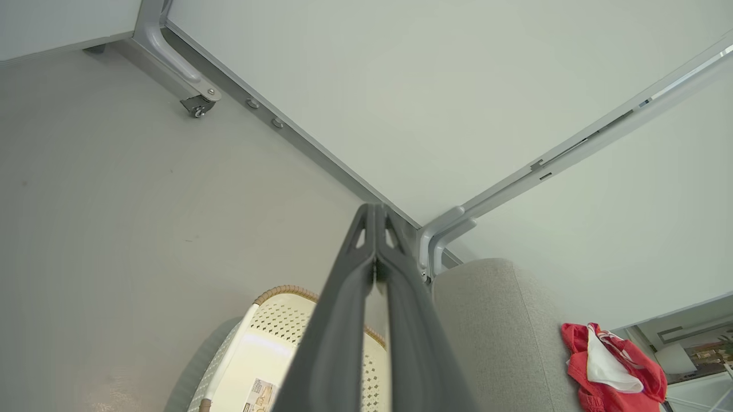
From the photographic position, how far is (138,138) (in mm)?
546

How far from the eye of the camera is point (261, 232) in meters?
0.626

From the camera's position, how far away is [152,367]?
1.266ft

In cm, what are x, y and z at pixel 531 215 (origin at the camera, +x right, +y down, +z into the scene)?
(52.2, 5.7, 88.3)

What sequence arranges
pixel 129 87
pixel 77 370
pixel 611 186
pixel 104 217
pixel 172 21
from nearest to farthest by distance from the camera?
pixel 77 370, pixel 104 217, pixel 129 87, pixel 172 21, pixel 611 186

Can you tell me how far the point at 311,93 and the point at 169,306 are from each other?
22.26 inches

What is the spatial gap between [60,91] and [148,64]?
207 millimetres

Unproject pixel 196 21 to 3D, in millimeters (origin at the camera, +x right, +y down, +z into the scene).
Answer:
(-411, -426, 653)

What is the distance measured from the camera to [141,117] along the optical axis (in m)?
0.571

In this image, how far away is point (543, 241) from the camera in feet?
3.088

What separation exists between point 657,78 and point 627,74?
7.4cm

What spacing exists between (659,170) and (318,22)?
97.3cm

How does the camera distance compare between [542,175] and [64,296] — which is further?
[542,175]

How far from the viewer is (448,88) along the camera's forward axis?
68.0 centimetres

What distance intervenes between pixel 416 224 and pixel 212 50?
785 millimetres

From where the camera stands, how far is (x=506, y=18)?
57.5cm

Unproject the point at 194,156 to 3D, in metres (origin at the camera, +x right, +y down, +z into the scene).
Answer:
(-0.380, -0.091, 0.610)

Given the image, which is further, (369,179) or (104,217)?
(369,179)

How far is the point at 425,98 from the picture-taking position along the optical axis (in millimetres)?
703

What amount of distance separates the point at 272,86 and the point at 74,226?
1.679 ft

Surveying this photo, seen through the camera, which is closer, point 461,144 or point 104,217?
point 104,217

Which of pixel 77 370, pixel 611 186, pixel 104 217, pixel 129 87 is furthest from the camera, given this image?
pixel 611 186

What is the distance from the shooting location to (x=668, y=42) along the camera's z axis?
0.554 metres
